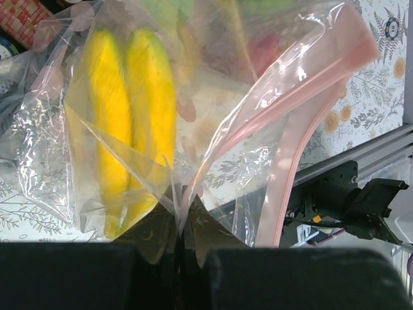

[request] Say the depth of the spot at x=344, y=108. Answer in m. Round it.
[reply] 0.57 metres, roughly.
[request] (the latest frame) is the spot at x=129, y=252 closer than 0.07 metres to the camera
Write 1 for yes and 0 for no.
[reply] 1
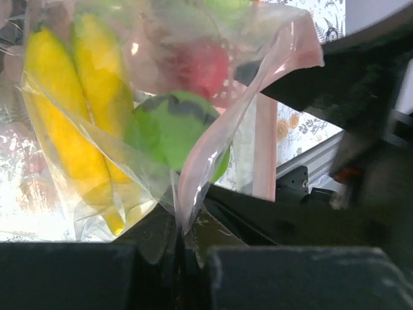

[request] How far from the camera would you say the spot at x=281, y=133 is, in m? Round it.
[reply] 0.57 metres, roughly.
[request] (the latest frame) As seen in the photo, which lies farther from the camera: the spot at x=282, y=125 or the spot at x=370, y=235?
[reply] The spot at x=282, y=125 is deeper.
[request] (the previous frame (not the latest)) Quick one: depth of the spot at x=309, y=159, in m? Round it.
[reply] Roughly 0.55 metres.
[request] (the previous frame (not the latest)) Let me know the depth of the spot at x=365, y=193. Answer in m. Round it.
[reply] 0.48 metres or so.
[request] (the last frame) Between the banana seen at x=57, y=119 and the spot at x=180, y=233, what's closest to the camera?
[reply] The spot at x=180, y=233, I think.
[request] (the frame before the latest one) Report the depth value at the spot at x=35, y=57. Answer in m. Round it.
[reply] Looks like 0.26 metres.
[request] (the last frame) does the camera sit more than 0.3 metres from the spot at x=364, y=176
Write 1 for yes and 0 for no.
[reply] 0
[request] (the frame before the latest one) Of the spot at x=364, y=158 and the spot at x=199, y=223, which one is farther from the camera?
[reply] The spot at x=364, y=158 is deeper.
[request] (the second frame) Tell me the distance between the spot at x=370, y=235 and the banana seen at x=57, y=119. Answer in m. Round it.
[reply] About 0.17 metres apart.
